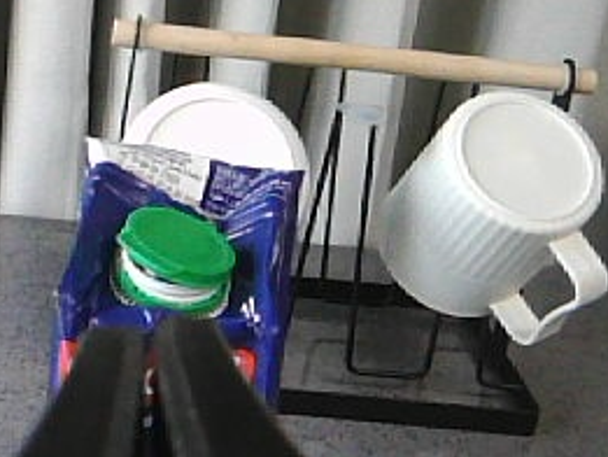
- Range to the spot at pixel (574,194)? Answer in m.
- 0.525 m
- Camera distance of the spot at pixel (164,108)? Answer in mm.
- 499 mm
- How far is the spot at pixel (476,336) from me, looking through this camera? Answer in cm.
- 68.0 cm
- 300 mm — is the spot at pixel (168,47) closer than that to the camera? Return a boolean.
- false
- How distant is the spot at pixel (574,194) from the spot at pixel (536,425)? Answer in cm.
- 14.3 cm
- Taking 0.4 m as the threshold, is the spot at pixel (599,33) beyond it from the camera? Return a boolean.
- true
